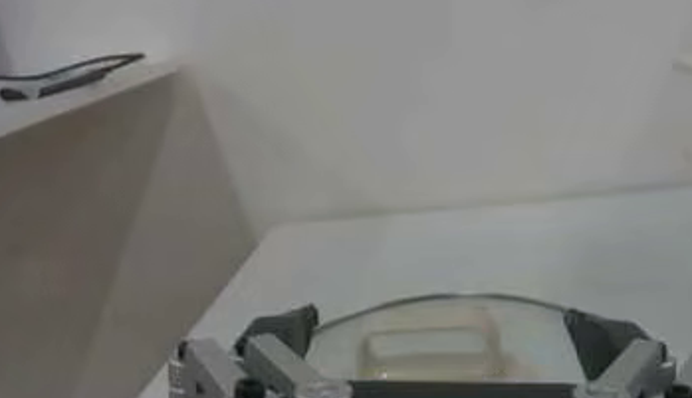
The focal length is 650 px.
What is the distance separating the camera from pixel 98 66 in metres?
0.66

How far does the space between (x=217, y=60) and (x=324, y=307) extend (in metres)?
0.32

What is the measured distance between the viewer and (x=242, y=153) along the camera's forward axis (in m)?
0.77

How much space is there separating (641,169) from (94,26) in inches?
24.74

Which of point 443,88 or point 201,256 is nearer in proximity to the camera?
point 443,88

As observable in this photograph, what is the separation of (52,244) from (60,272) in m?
0.04

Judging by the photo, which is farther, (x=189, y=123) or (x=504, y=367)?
(x=189, y=123)

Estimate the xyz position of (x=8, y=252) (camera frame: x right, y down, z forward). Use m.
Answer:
(-0.421, 0.066, 0.879)

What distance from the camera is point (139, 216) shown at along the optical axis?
82.4cm

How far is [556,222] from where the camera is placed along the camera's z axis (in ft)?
2.10

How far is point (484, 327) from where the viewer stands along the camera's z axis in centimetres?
40.5

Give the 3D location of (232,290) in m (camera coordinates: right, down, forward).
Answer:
(-0.103, 0.085, 0.635)

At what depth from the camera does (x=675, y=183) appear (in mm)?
672

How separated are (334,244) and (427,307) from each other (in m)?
0.18

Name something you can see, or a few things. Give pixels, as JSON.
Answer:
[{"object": "cover", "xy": [429, 333]}]

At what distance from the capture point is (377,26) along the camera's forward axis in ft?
2.26

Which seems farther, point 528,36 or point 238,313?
point 528,36

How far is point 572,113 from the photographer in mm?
673
